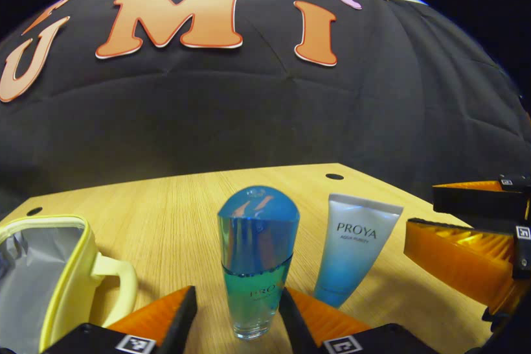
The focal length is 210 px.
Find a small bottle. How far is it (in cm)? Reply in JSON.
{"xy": [258, 214], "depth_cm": 8.3}
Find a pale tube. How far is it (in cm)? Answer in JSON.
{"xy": [361, 218], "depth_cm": 12.1}
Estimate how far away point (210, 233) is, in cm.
30.3
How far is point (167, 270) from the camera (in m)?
0.227
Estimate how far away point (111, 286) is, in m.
0.196
